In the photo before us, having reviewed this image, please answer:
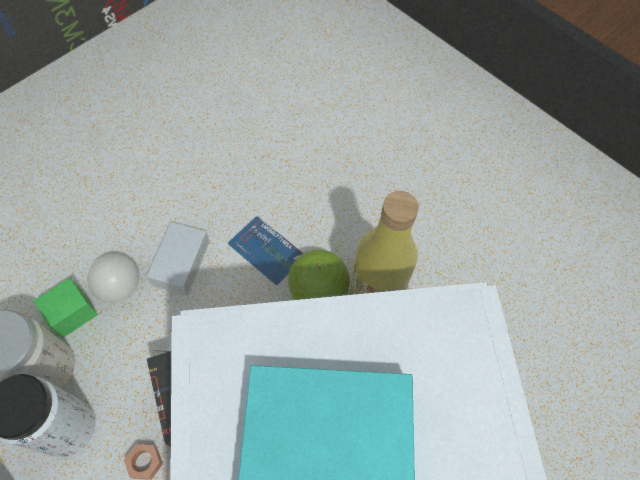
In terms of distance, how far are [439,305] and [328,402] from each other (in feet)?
0.38

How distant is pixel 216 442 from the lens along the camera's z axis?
14.75 inches

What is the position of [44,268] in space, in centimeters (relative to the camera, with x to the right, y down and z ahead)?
(-33.6, 3.5, 70.5)

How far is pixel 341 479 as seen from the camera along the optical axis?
13.42 inches

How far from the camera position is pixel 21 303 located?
684 mm

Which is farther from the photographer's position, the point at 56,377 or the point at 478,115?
the point at 478,115

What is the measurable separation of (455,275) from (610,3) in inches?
71.65

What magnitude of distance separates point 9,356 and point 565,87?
28.87 inches

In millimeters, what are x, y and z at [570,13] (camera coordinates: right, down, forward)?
(877, -793, 2022)

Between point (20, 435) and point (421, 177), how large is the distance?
1.783 ft

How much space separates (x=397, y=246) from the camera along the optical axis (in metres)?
0.52

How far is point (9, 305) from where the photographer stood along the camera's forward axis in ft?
2.24

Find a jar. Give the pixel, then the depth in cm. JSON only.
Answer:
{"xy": [43, 417], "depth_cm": 50.6}

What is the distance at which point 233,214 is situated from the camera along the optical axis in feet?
2.44

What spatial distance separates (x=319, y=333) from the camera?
409 mm

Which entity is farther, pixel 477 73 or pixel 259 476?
pixel 477 73

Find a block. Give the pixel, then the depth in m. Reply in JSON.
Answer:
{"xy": [65, 308], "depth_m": 0.641}

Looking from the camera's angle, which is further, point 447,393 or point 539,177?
point 539,177

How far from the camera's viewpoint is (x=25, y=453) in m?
0.61
